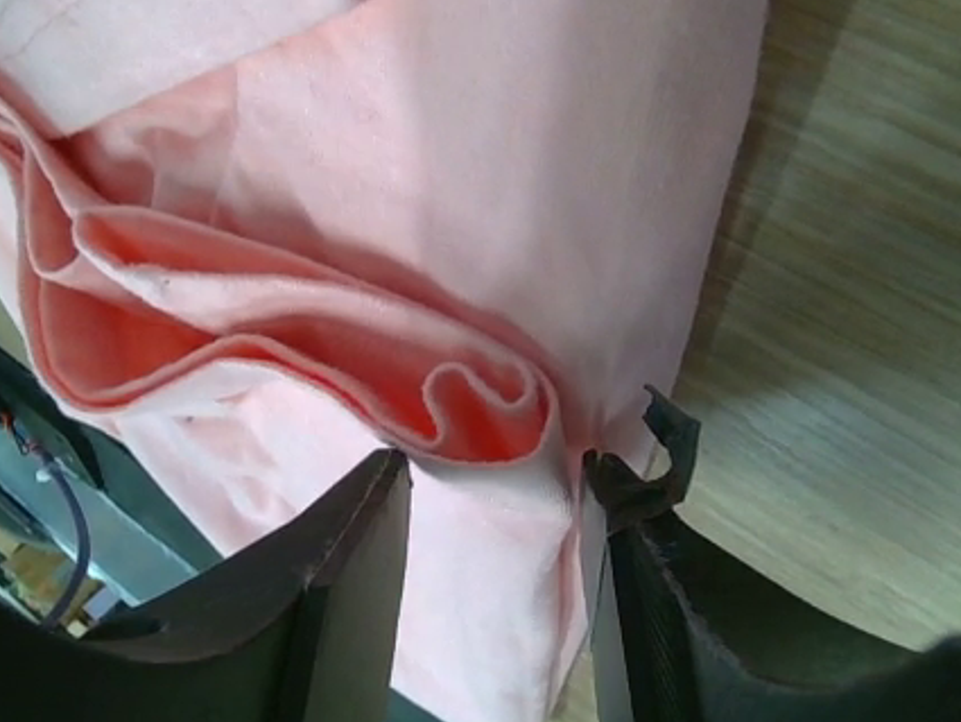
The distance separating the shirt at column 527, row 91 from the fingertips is 2.6 inches.
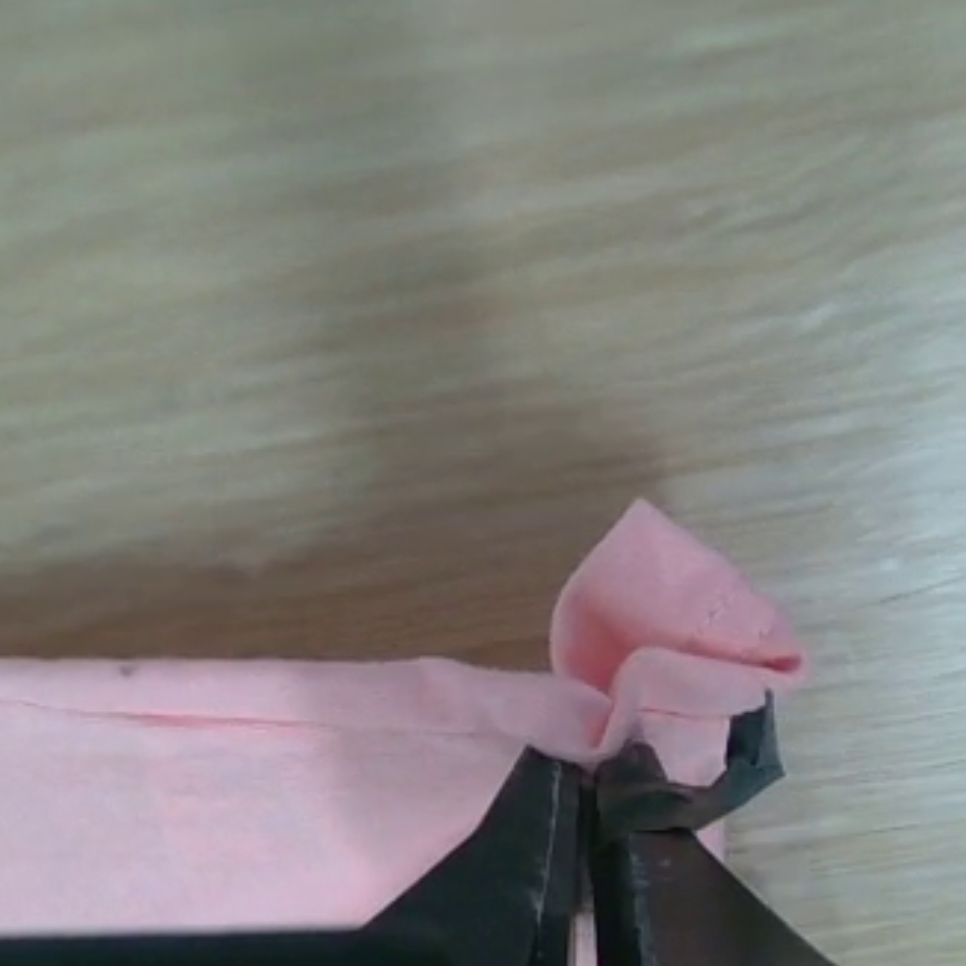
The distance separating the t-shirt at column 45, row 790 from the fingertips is 4.0 inches.
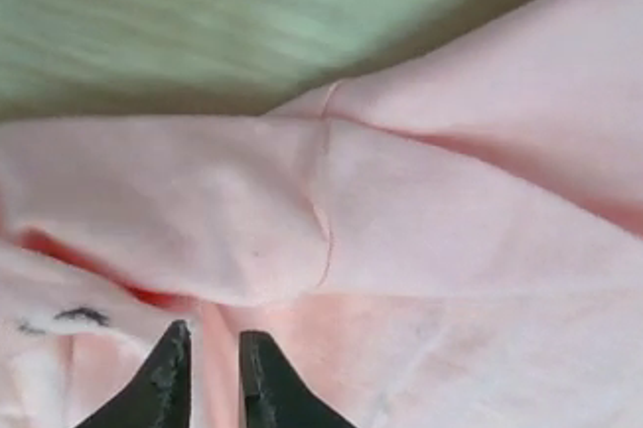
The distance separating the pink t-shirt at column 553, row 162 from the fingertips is 4.8 inches.
